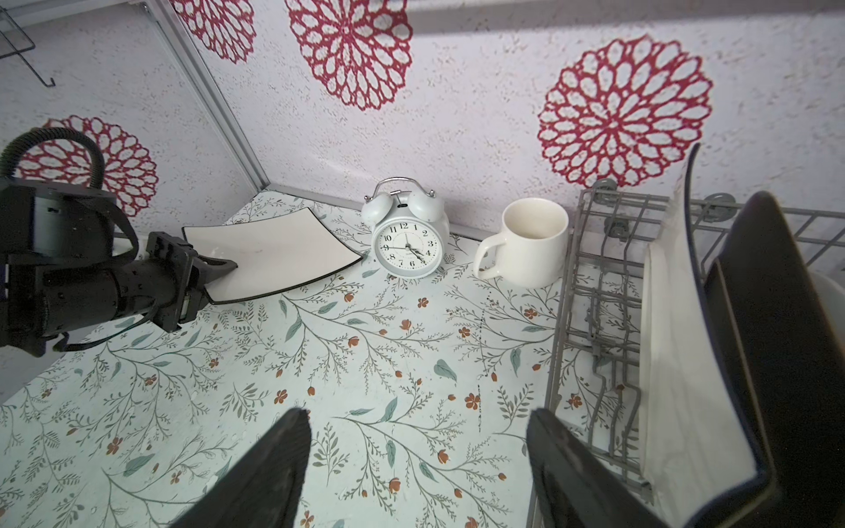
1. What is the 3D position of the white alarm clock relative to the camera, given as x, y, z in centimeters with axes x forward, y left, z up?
(37.8, 1.6, 4.8)
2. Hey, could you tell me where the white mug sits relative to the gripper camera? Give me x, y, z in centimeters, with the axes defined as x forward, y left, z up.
(35.8, -13.4, 1.6)
